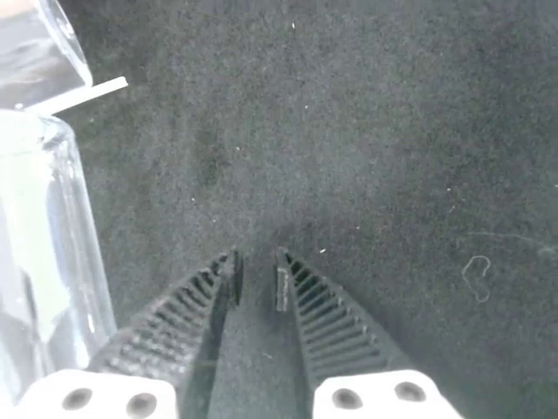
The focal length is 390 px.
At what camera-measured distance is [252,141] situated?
0.528 feet

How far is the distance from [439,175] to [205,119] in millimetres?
98

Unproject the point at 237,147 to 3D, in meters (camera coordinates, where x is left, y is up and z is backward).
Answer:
(0.020, 0.025, -0.161)

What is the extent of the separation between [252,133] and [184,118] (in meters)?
0.029

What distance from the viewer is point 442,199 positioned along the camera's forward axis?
15.8cm

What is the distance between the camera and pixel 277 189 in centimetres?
16.0

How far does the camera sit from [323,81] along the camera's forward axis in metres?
0.160

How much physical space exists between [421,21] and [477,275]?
104 mm

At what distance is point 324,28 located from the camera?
161 mm

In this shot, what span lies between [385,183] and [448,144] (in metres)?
0.030

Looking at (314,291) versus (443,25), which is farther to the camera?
(443,25)

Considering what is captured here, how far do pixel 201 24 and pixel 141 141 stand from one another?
5.4 cm

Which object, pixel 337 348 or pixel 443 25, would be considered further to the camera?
pixel 443 25

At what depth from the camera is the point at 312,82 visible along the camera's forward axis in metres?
0.161

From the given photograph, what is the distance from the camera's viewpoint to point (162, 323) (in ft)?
0.319

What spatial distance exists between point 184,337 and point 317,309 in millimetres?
34

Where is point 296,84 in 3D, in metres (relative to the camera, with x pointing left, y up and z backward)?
(-0.004, 0.051, -0.161)

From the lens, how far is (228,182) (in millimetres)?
160

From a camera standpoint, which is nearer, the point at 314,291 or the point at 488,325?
the point at 314,291

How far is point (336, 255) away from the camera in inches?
6.21

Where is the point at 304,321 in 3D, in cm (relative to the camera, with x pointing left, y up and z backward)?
(-0.4, -2.9, -10.2)
